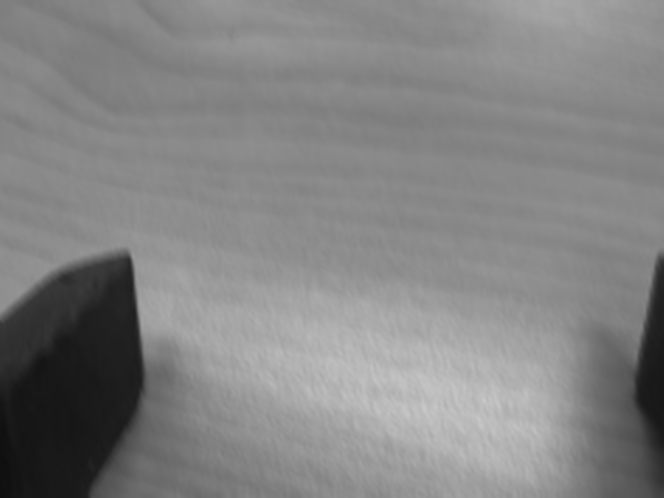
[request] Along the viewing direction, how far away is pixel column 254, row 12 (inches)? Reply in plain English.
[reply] 5.7 inches from the camera.
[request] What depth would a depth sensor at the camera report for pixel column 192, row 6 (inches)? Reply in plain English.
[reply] 5.8 inches or so.
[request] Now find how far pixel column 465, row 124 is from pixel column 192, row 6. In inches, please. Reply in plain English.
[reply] About 2.8 inches.
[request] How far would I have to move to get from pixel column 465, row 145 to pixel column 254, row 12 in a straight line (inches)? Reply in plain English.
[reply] My estimate is 2.4 inches.
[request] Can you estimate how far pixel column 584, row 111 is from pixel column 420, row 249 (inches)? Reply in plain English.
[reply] Roughly 2.0 inches.
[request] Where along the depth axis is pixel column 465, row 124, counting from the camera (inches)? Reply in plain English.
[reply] That's 5.1 inches.
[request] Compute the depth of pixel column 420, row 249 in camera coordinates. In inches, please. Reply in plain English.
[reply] Roughly 4.5 inches.
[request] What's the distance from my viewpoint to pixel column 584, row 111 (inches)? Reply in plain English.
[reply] Close to 5.1 inches.
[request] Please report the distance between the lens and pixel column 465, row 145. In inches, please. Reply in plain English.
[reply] I'd estimate 5.0 inches.
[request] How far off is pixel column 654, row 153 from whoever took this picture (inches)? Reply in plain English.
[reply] Depth: 4.9 inches.
